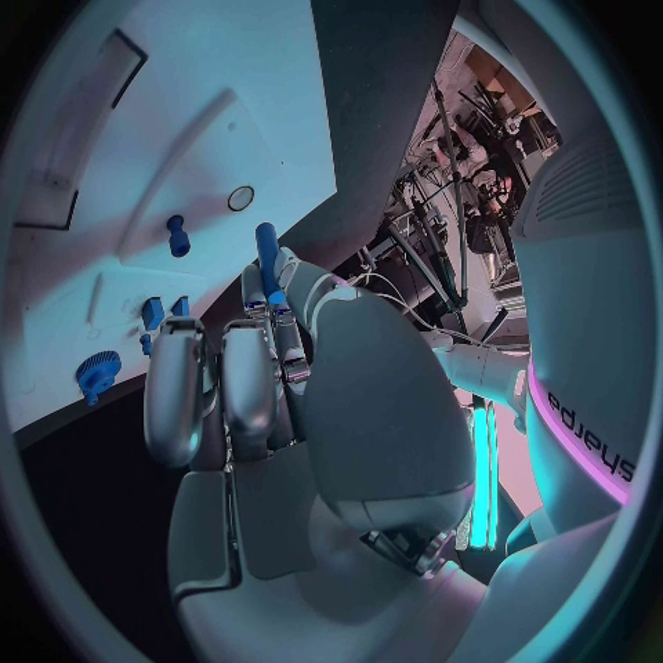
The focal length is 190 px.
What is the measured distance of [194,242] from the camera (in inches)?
4.72

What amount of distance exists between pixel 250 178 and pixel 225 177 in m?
0.02

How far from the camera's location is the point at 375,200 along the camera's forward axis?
1.022ft

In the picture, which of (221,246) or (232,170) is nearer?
(232,170)

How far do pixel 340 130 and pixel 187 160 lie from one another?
0.12 meters

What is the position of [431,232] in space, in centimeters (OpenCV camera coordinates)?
(37.8, -28.1, 57.1)

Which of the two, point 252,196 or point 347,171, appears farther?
point 347,171

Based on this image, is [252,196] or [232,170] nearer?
[232,170]

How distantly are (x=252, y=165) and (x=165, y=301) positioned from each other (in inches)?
5.33

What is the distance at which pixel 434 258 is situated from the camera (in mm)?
618

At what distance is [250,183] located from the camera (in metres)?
0.12

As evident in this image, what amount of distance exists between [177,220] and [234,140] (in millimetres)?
54

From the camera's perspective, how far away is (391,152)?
0.638 feet

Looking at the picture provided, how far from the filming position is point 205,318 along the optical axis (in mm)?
265

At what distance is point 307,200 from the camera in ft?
0.63

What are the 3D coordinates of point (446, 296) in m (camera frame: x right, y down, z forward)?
(0.427, -0.097, 0.576)

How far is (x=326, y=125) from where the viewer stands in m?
0.11
